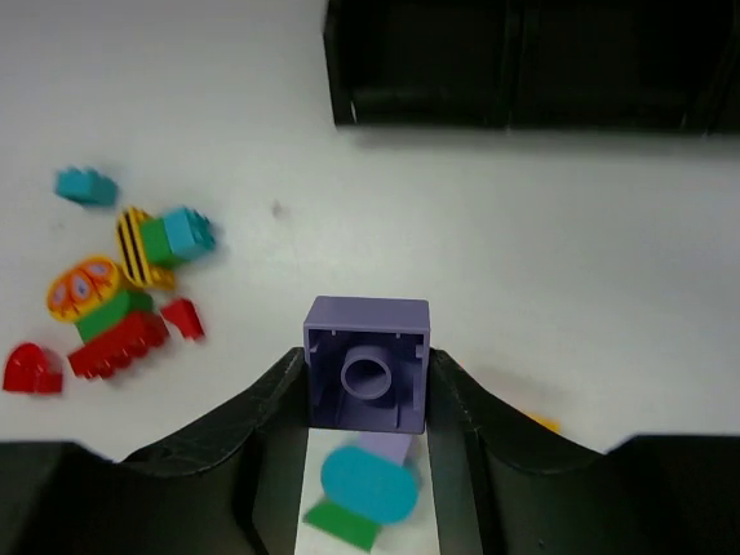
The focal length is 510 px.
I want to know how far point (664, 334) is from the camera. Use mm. approximately 327 mm
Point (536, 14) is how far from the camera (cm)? approximately 29.4 cm
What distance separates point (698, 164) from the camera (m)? approximately 0.342 m
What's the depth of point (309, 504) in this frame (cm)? approximately 34.9 cm
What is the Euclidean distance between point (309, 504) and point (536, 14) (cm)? approximately 34.3 cm
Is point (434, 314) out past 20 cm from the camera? yes
